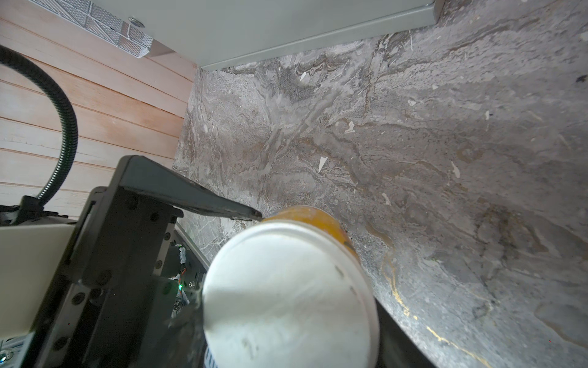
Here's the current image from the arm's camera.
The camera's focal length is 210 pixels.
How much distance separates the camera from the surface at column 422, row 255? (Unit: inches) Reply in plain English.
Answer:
6.6 inches or so.
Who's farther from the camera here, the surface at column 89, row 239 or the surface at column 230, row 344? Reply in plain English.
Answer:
The surface at column 89, row 239, I'd say.
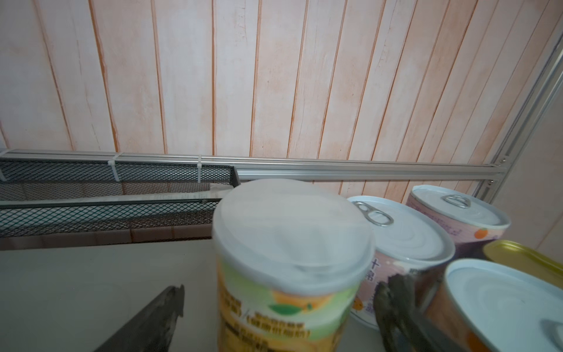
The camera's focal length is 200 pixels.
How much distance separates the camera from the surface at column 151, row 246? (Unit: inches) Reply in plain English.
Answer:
7.2 inches or so.
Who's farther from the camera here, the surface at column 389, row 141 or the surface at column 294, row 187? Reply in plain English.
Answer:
The surface at column 389, row 141, I'd say.
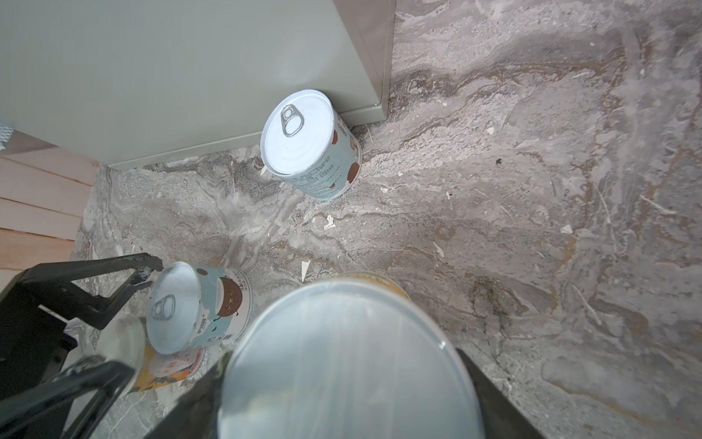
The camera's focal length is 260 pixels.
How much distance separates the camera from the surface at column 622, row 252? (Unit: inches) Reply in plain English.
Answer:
6.5 inches or so.
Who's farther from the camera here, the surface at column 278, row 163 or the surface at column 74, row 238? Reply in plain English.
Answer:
The surface at column 74, row 238, I'd say.
